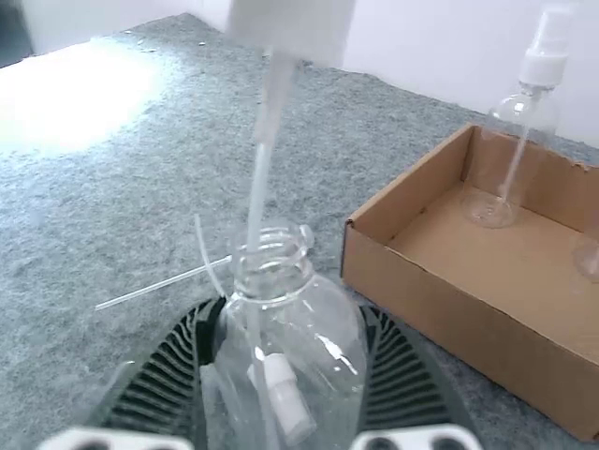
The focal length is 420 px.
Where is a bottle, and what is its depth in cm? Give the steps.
Location: (522, 121)
Edge pixels: (498, 103), (555, 128)
Size in the image = sqrt((555 - 498)^2 + (128 - 103)^2) = 62 px
Physical size ≈ 3.8 cm
Depth = focal length * physical size / size in the image = 420 * 3.8 / 62 = 25.7 cm
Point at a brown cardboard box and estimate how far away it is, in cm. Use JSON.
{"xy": [502, 297], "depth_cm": 25.8}
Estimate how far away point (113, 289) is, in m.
0.274
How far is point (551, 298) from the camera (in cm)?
25.7
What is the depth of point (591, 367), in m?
0.171
